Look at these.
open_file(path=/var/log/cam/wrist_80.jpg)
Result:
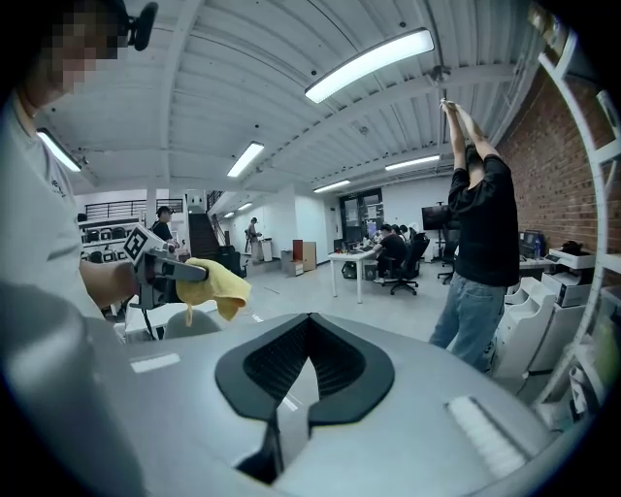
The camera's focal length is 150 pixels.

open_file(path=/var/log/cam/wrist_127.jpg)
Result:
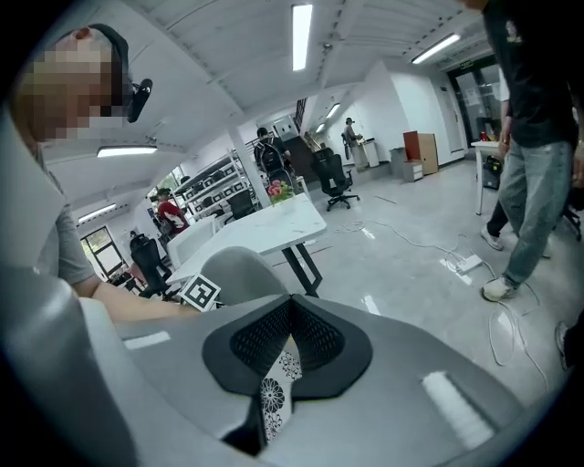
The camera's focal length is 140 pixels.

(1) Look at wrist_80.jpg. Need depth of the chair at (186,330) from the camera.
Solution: 0.60 m
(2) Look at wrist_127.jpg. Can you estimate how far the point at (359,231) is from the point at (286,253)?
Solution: 1.31 m
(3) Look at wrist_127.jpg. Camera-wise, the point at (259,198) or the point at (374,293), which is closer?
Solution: the point at (374,293)
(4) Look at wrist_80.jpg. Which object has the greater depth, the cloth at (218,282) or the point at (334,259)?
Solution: the point at (334,259)
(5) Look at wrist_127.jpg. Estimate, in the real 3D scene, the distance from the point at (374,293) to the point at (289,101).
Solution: 4.02 m
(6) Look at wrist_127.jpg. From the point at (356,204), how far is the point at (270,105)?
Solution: 3.07 m
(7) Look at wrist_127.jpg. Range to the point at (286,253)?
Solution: 0.60 m
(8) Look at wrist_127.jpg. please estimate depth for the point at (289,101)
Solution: 2.69 m
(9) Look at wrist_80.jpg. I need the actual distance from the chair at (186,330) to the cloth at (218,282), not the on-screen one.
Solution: 0.78 m
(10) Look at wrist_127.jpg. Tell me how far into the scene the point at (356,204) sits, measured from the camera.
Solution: 2.33 m
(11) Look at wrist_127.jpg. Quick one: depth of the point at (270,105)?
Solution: 2.70 m
